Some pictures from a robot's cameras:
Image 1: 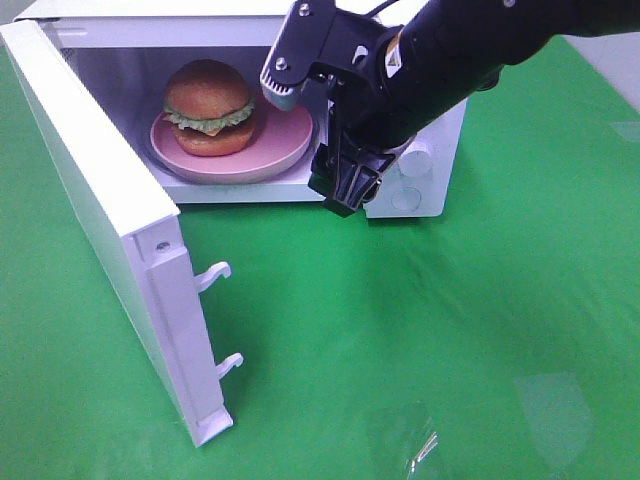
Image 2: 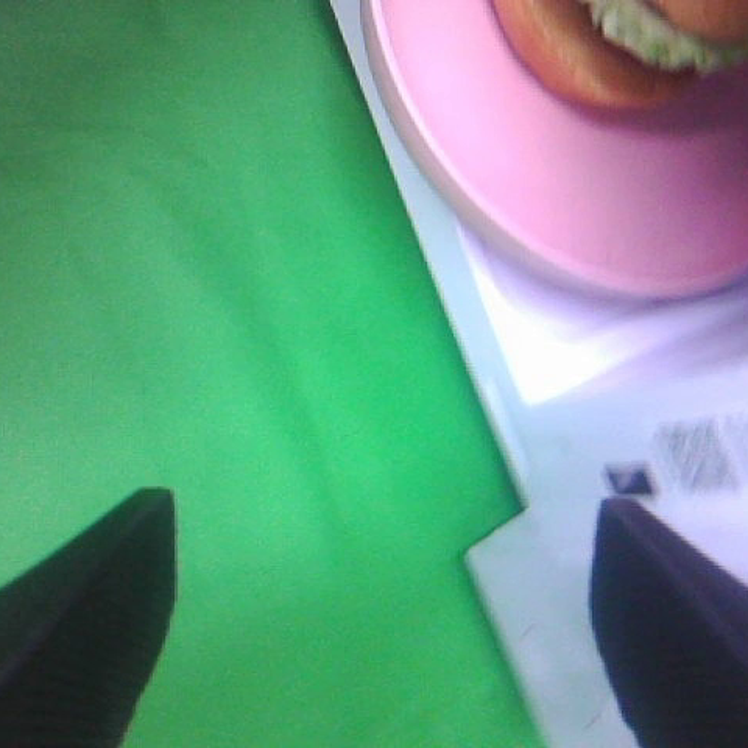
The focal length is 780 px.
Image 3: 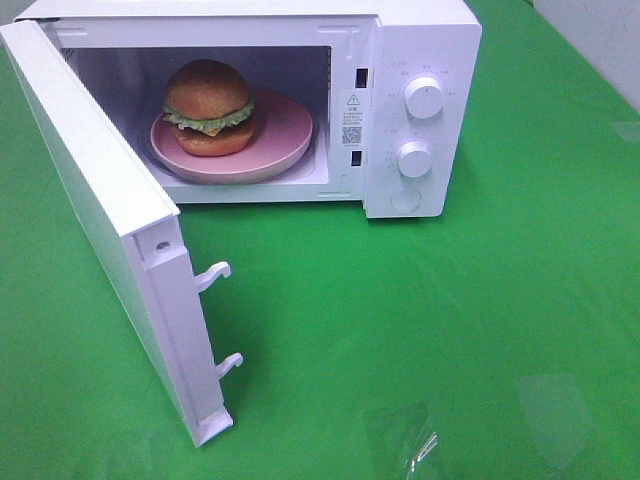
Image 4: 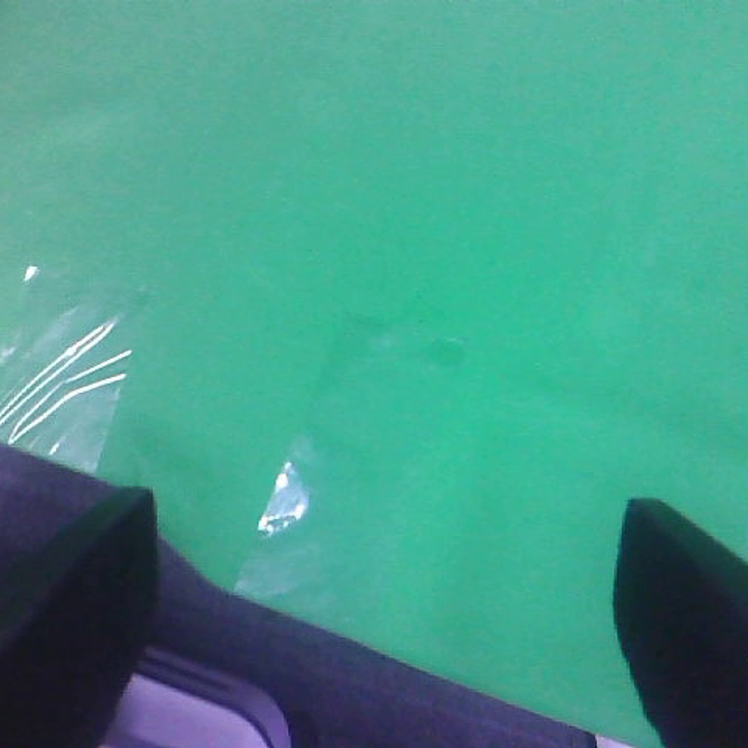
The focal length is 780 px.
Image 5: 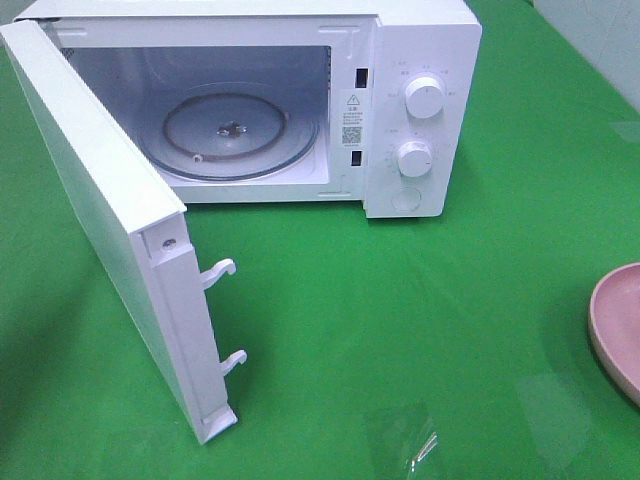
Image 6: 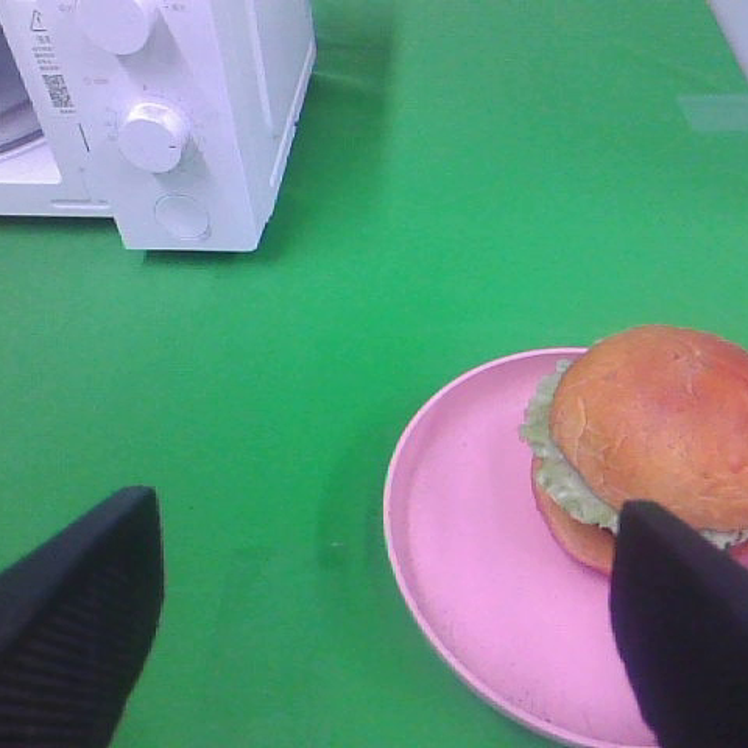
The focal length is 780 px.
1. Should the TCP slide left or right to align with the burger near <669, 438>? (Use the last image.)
Right.
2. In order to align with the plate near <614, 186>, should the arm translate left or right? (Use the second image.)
Right.
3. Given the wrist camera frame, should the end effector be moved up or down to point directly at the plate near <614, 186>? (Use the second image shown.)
Up.
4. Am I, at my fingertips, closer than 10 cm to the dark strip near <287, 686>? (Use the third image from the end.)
No.
